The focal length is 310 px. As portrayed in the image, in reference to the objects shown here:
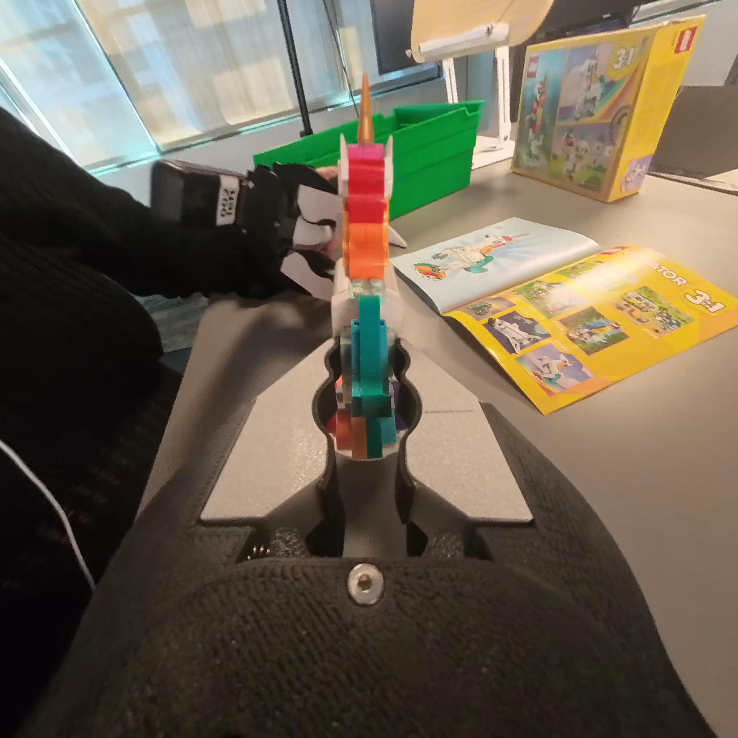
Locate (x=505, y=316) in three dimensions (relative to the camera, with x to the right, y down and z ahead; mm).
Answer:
(104, -40, 236)

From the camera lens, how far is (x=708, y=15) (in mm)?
2375

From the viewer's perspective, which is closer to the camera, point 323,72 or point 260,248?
point 260,248

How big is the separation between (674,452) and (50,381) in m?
0.379

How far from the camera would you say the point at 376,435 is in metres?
0.133

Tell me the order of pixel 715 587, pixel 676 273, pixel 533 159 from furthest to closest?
pixel 533 159 > pixel 676 273 > pixel 715 587

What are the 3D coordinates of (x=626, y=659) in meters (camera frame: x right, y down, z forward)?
(0.038, 0.042, 0.045)

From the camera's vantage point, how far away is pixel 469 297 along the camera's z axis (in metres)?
0.278

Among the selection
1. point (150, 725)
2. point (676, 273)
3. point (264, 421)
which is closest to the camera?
point (150, 725)

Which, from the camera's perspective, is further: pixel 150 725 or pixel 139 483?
pixel 139 483

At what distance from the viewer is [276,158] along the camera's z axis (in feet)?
1.650

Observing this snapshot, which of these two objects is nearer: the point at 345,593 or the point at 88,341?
the point at 345,593

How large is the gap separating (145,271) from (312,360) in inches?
14.81

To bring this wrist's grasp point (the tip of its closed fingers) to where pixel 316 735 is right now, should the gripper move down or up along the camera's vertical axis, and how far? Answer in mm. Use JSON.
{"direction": "down", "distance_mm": 57}

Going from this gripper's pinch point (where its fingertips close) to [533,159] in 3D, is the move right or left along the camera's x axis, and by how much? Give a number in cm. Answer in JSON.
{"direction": "right", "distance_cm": 23.8}

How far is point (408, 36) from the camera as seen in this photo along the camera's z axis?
3.844 ft

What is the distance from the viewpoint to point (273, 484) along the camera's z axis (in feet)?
0.232

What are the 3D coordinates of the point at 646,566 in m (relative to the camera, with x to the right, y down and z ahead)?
(0.116, 0.082, 0.129)

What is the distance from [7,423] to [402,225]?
0.432 meters

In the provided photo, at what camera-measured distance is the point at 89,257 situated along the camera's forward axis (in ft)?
1.088

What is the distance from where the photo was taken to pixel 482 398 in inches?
8.03

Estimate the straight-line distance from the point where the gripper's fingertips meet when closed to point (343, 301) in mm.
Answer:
25

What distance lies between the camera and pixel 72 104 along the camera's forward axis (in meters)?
2.130

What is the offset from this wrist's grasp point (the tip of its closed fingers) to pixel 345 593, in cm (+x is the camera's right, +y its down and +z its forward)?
(-0.3, 4.9, -10.4)

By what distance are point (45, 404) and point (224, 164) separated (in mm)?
2872

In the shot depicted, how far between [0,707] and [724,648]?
340 mm

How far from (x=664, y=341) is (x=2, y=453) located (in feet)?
1.347
